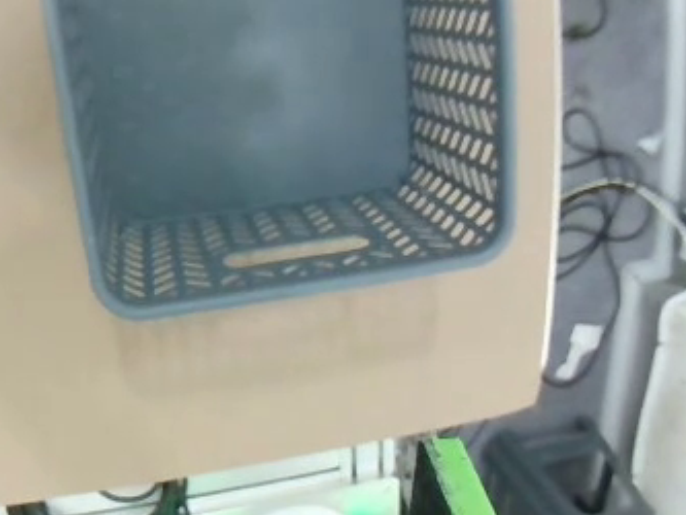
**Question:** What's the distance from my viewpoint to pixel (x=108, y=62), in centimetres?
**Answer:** 43

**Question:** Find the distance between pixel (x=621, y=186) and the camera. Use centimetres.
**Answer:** 167

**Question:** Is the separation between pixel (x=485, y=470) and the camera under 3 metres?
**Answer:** Yes.

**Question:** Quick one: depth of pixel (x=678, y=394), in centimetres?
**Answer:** 171

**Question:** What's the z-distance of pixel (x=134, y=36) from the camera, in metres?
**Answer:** 0.43

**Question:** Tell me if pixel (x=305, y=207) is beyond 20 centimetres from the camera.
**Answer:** Yes.

